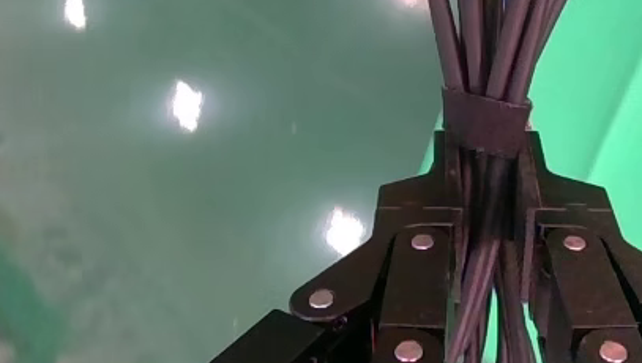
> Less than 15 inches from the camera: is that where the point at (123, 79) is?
No.
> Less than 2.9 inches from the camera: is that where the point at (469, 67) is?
No.
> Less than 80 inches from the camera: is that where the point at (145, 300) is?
Yes.
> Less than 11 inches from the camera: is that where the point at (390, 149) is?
No.
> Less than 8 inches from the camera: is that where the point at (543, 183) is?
Yes.
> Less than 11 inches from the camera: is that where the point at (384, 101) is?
No.
